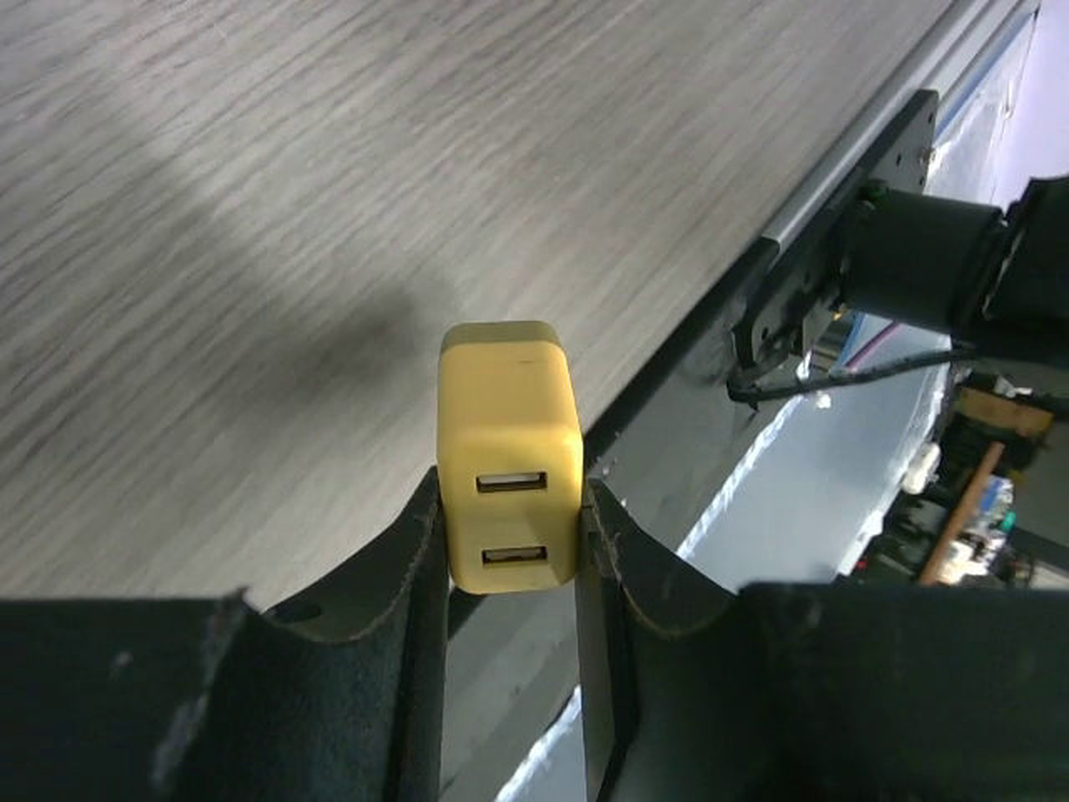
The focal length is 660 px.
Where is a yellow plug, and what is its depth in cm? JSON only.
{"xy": [510, 435], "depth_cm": 11.2}
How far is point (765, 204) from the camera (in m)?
0.282
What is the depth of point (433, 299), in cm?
16.6
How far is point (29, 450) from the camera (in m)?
0.112
